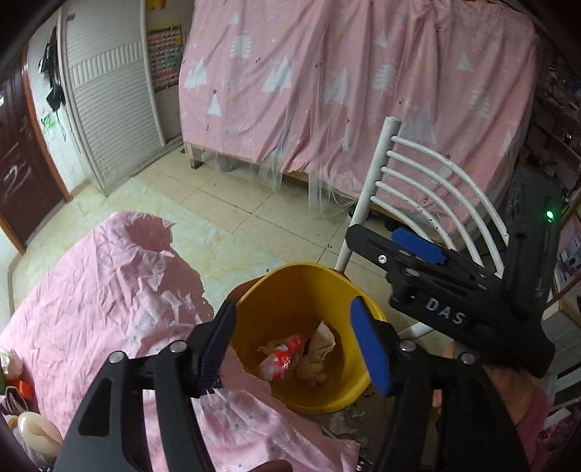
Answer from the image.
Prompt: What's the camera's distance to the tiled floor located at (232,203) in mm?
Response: 1408 millimetres.

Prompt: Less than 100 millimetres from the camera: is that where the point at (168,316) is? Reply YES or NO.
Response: NO.

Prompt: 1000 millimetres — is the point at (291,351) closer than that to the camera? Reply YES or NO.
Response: YES.

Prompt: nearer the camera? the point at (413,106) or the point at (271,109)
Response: The point at (413,106).

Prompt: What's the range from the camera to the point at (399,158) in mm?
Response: 361 millimetres.

